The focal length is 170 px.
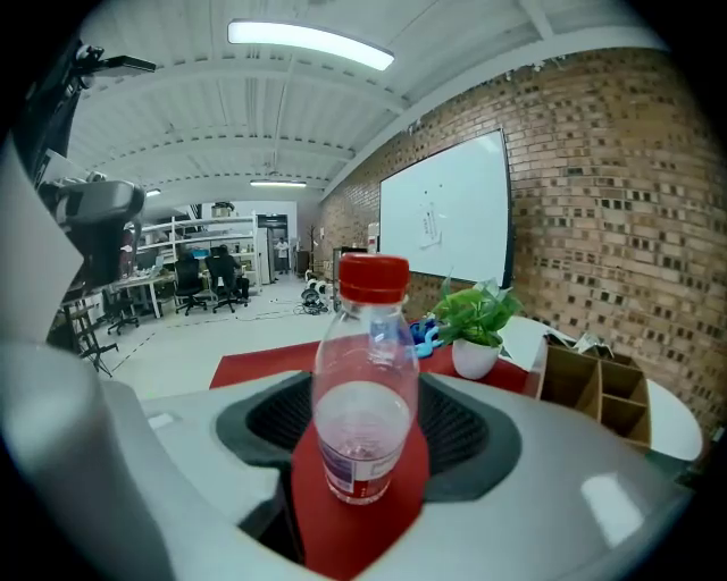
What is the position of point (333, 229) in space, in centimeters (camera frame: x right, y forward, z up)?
(-73.2, 393.4, 138.8)

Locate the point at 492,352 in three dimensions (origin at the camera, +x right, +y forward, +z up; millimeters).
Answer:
(230, 253, -116)

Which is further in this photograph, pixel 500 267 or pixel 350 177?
pixel 350 177

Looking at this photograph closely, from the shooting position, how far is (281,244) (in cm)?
517.7

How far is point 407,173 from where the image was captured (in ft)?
4.15

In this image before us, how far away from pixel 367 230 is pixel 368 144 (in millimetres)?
1438

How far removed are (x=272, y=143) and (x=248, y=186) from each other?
6.544 feet

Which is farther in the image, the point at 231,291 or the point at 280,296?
the point at 280,296

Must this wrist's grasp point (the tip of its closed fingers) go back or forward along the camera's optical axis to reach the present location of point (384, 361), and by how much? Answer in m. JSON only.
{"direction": "back", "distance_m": 0.029}

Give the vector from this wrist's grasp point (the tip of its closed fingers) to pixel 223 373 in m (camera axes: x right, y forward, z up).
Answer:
(-0.276, 0.157, -0.121)

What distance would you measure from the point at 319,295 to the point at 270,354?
3135mm

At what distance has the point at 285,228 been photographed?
200.00 inches

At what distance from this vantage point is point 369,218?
2462 mm

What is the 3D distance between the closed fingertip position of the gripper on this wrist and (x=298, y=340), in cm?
212.8

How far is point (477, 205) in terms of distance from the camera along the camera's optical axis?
821 millimetres

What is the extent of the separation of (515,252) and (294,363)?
1323mm

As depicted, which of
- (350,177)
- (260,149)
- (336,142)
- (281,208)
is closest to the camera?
(260,149)

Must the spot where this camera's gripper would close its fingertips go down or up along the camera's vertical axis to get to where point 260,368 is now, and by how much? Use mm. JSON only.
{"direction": "down", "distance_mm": 114}

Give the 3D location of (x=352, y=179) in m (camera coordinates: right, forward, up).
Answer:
(-0.208, 2.843, 1.993)

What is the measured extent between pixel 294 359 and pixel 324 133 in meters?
3.25

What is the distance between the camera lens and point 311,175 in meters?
3.73

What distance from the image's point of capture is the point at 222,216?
3.09 m

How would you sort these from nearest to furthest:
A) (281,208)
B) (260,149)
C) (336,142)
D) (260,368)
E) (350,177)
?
(260,368) < (260,149) < (336,142) < (350,177) < (281,208)

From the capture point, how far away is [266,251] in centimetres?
495.1

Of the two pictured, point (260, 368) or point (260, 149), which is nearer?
point (260, 368)

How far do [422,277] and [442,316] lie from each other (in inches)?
59.28

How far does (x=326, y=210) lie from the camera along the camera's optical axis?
14.192 feet
